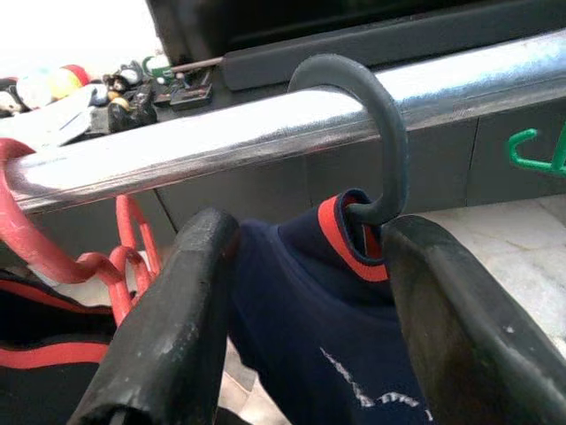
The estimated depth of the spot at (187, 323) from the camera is 5.9cm.
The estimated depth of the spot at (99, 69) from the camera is 111.3cm.
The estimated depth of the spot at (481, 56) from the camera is 11.4cm.
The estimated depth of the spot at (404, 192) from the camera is 10.9cm.
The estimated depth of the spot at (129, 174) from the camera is 13.0cm.
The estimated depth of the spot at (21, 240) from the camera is 12.3cm.
